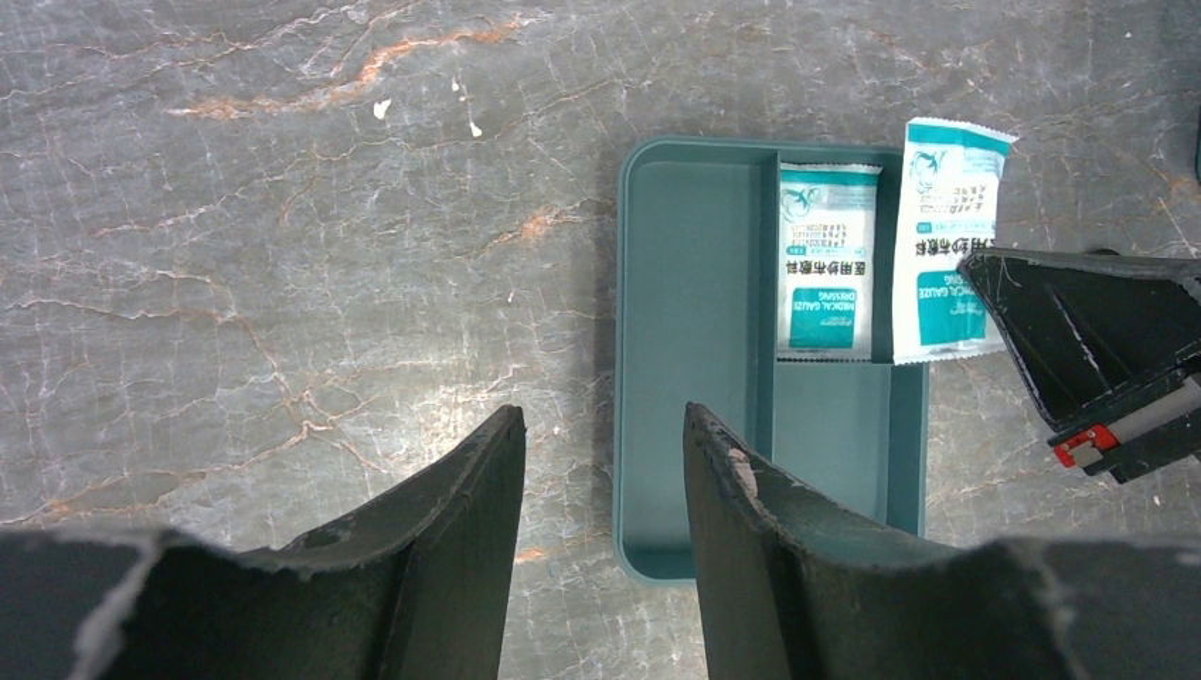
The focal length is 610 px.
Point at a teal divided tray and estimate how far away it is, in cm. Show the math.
Position in the image: (832, 417)
Edge pixels: (617, 359), (888, 363)
Size in pixels = sqrt((888 - 617)**2 + (363 - 359)**2) = 271 px
Real size ~ 14.5 cm
Distance from the camera = focal length * real size / size in pixels = 610 * 14.5 / 271 = 32.6 cm
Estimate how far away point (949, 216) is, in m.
0.256
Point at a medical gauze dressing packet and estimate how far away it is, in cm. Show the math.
Position in the image: (956, 152)
Edge pixels: (945, 357), (959, 123)
Size in pixels = sqrt((959 - 945)**2 + (357 - 123)**2) = 234 px
Real size ~ 9.9 cm
Distance from the camera = focal length * real size / size in pixels = 610 * 9.9 / 234 = 25.8 cm
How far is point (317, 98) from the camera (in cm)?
30.2
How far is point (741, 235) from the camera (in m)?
0.321
